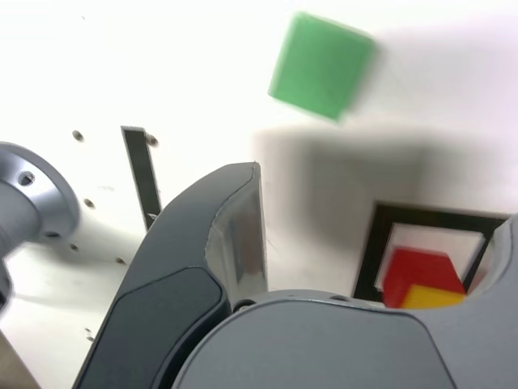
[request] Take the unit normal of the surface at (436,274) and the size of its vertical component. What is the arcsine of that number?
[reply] 0°
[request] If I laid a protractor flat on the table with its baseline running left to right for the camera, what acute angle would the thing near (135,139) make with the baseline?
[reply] 89°
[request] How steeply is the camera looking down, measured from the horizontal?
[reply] 56°
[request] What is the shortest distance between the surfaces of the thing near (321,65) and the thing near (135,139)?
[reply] 4.4 in
